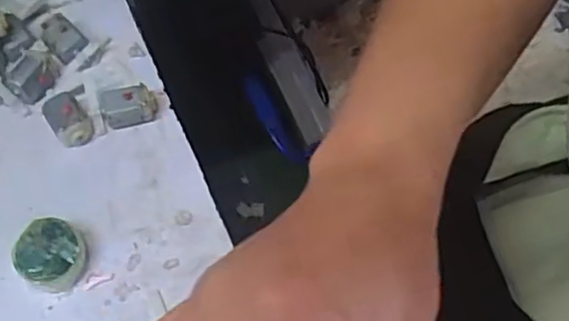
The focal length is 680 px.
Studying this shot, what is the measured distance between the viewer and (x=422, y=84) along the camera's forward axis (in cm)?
29.5

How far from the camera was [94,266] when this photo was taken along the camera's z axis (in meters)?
0.33

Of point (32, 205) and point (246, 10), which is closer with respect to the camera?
point (32, 205)

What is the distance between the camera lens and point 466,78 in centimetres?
30.6

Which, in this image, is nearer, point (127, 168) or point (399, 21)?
point (399, 21)

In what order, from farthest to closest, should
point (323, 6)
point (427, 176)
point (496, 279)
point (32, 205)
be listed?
1. point (323, 6)
2. point (496, 279)
3. point (32, 205)
4. point (427, 176)

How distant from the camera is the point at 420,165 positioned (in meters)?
0.27

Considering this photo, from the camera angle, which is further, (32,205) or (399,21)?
(32,205)

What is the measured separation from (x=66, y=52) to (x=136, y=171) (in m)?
0.08

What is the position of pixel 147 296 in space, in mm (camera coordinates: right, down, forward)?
(-66, 66, 324)

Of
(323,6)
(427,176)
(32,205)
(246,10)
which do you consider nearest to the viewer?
(427,176)

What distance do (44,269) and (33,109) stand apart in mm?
99

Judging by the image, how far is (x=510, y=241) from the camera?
1.285ft

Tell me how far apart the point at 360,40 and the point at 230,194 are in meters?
0.33

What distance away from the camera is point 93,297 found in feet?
1.06

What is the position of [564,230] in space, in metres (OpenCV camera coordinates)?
(0.144, 0.036, 0.367)

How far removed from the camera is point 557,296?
0.36 metres

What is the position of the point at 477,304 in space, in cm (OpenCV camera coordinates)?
(10.5, 7.9, 38.5)

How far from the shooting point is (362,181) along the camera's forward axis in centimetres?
26.0

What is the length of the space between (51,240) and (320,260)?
0.16m

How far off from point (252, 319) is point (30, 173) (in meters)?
0.19

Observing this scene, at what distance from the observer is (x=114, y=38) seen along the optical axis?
1.291 feet

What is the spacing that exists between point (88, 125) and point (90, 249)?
67 millimetres
